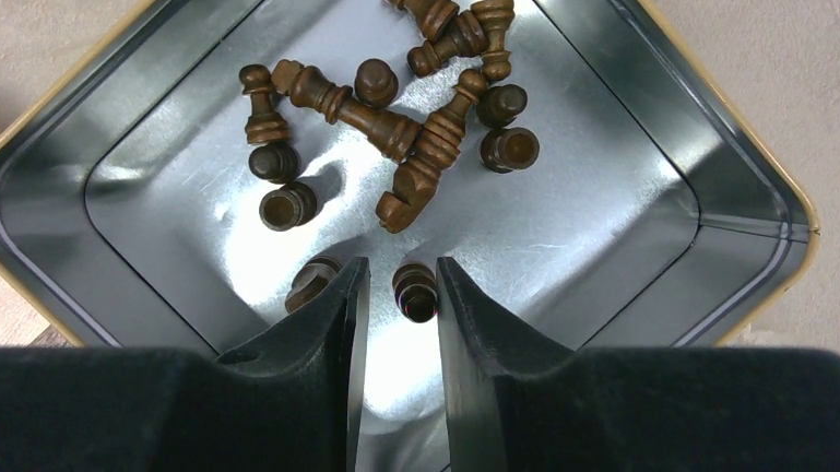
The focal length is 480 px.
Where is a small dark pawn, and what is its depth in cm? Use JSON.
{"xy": [503, 103], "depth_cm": 15.5}
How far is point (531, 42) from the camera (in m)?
0.178
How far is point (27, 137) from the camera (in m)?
0.131
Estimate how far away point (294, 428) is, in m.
0.055
